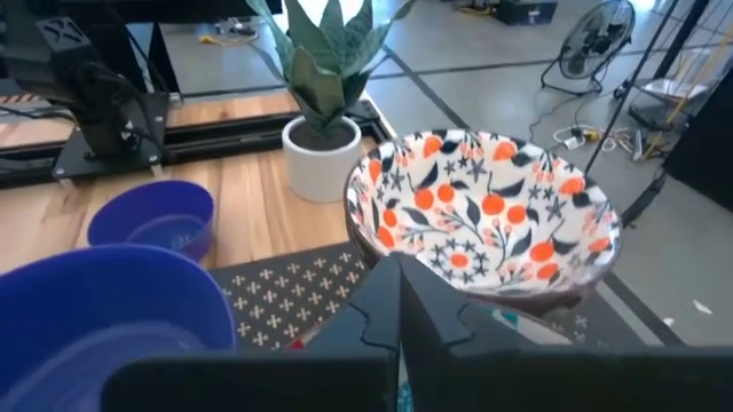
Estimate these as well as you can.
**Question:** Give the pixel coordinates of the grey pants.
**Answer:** I can't find the grey pants in this picture.

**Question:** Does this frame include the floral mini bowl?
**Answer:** Yes

